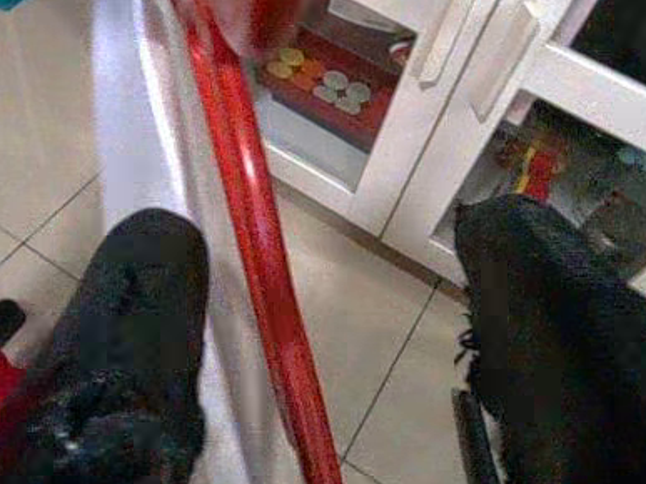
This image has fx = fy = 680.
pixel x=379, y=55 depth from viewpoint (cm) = 86.4
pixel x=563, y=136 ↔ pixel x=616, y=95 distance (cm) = 14.3
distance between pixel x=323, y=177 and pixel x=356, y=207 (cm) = 6.7
